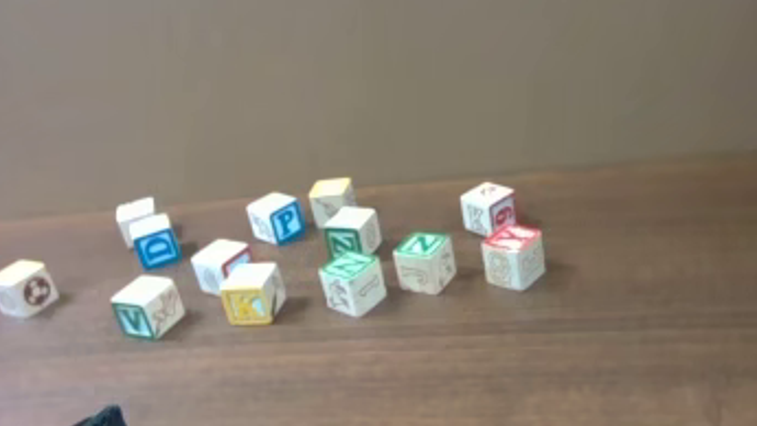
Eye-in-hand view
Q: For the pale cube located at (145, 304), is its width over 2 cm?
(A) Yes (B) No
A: (A)
